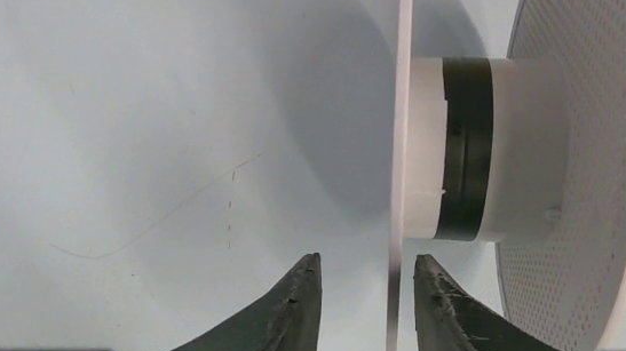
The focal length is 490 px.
> Which way should the end effector shift to line up with the white perforated spool located at [586, 12], left or right? Answer in a sentence.
Relative to the gripper, the white perforated spool located at [586, 12] is on the right.
> How far ahead of your fingertips is the white perforated spool located at [586, 12], counting only the way the gripper faces? Roughly is fine. Answer in a sentence.
The approach depth from the fingertips to the white perforated spool located at [586, 12] is about 3 inches.
